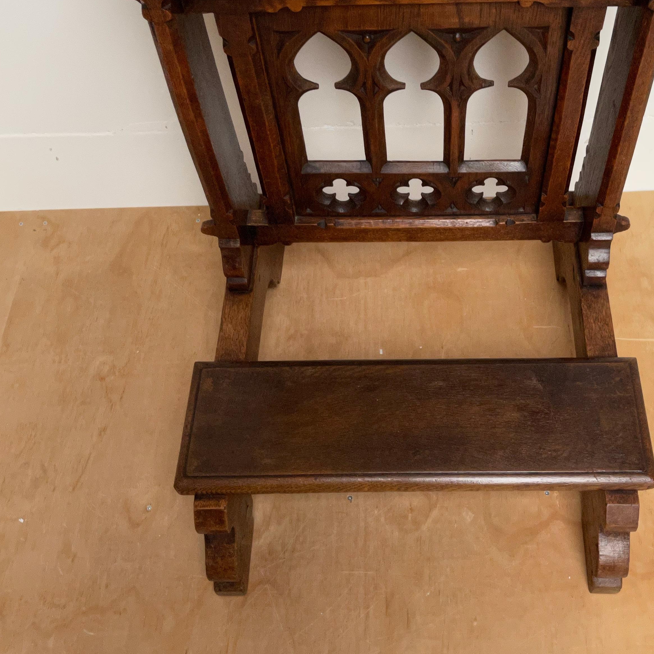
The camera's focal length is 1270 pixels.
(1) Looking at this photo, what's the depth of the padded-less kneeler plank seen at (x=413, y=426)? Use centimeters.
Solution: 148.5
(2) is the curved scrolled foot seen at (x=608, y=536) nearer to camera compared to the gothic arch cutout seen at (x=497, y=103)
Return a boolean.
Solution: true
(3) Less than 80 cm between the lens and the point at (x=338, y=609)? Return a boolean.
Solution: false
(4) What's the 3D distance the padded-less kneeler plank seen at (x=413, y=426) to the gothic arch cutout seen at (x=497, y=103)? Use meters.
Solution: 0.516
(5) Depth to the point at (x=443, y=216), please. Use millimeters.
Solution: 1633
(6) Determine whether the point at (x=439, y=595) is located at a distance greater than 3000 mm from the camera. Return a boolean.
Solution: false
